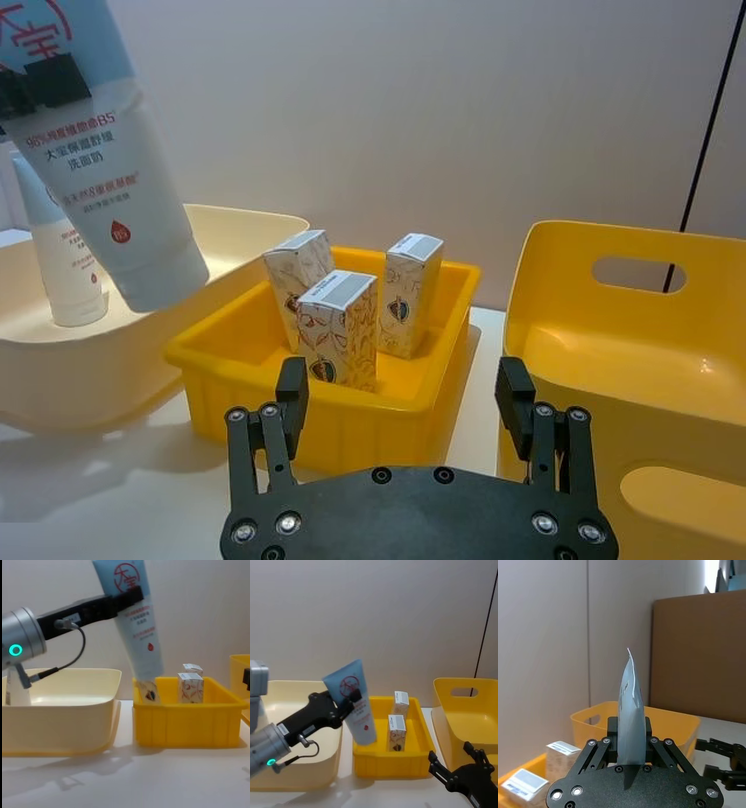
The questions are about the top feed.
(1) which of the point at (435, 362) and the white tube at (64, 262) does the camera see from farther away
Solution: the white tube at (64, 262)
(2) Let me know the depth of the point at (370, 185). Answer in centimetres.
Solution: 53.3 centimetres
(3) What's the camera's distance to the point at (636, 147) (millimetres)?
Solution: 424 millimetres
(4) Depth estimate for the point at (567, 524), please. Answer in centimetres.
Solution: 10.8 centimetres
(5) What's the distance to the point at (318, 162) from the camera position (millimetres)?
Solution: 548 millimetres
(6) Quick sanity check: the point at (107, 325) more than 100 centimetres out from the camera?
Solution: no
